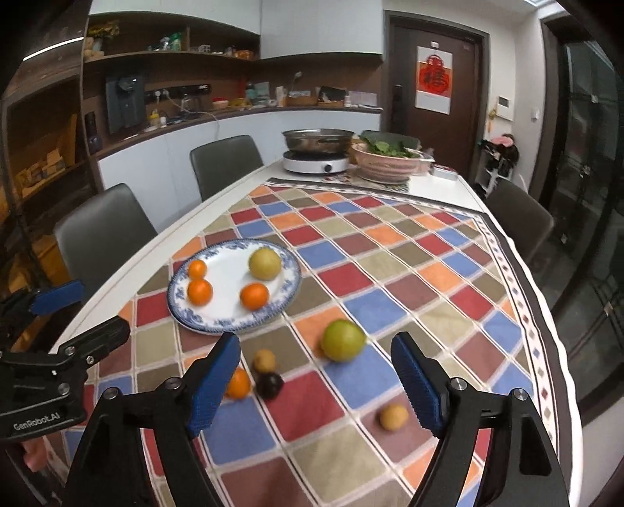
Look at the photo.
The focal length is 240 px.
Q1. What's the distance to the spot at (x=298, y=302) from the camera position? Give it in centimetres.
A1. 33.8

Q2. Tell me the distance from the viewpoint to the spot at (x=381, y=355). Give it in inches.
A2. 10.6

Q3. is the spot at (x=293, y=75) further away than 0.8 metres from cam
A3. yes

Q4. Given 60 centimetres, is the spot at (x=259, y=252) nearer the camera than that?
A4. yes

